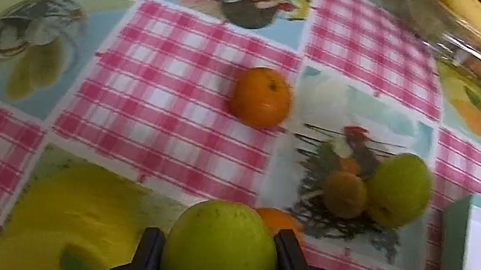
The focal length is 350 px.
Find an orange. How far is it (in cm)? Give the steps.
Position in the image: (261, 96)
Opposite edges: (250, 126), (273, 70)
Size in the image = √((273 - 250)² + (126 - 70)²) = 61 px
Real size ≈ 3.5 cm
Distance = focal length × real size / size in the image = 350 × 3.5 / 61 = 20.1 cm
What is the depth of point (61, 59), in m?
0.21
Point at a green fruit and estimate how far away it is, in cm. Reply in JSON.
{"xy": [220, 251], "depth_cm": 9.4}
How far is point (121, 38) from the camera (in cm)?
22.3
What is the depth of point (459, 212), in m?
0.18
